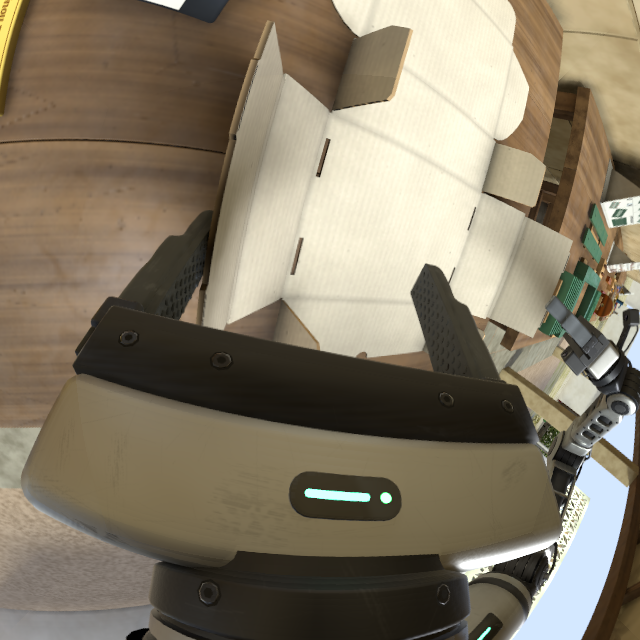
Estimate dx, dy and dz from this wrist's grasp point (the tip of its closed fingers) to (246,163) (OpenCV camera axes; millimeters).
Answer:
(-37, -43, -13)

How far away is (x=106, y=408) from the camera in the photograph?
0.144ft

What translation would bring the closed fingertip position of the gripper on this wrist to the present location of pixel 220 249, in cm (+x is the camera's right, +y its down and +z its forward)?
(-4.6, 0.1, -1.6)

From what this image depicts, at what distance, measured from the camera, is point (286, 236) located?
0.849ft

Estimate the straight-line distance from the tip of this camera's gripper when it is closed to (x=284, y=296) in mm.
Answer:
157

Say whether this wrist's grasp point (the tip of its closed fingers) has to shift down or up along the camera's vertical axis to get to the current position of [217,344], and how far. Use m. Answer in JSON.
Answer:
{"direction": "down", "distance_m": 0.037}

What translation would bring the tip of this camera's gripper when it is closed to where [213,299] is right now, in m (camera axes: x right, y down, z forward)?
(-0.052, 0.023, -0.005)

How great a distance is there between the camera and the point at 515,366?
11.951 feet

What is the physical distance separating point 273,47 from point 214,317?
5.32 inches

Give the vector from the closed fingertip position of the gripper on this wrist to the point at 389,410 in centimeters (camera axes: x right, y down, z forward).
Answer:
(1.3, 5.1, -8.8)

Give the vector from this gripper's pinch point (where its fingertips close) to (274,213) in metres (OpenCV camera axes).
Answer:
(-0.036, -0.047, 0.075)

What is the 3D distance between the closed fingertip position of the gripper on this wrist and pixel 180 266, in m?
0.072

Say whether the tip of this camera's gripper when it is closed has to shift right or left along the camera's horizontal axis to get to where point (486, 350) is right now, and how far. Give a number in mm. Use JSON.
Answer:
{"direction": "right", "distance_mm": 62}

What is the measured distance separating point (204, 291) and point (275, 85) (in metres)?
0.120

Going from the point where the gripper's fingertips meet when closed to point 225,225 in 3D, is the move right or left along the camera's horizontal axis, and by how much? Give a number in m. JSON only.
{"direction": "left", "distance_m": 0.043}

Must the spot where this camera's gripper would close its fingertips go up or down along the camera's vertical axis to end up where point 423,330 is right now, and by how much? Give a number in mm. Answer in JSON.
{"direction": "down", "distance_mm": 37}

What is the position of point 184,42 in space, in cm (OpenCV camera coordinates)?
(-9.8, -20.1, 14.9)

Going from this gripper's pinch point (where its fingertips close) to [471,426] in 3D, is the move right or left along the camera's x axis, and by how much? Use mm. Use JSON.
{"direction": "right", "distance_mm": 33}

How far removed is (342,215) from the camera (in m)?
0.290

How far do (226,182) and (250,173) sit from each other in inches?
1.67
